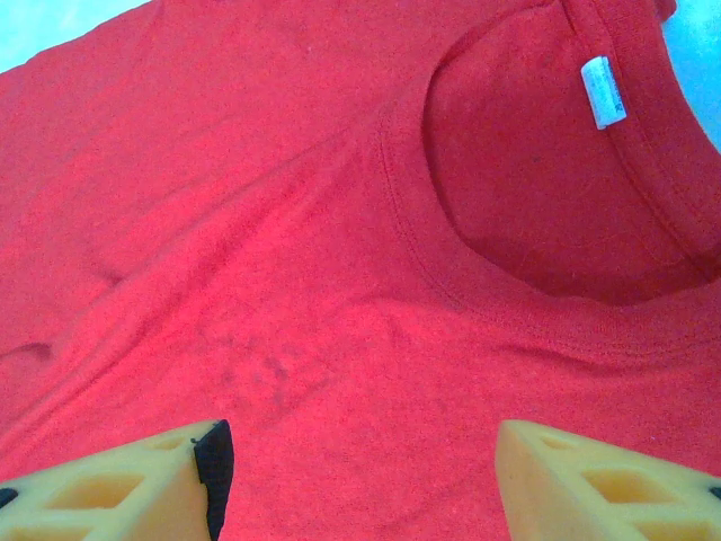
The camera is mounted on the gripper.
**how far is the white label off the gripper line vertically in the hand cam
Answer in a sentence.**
The up/down offset of the white label from the tool axis, in the gripper's frame, is 6.9 centimeters up.

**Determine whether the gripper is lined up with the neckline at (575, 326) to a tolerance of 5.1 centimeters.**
no

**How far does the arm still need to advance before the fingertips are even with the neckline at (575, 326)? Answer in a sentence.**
The remaining forward travel before the fingers are even with the neckline at (575, 326) is 7.6 centimeters.

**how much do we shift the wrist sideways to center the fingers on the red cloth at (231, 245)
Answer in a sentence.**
Centering the tool tip on the red cloth at (231, 245) calls for a sideways translation of 6.9 centimeters left.

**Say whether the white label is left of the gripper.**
no

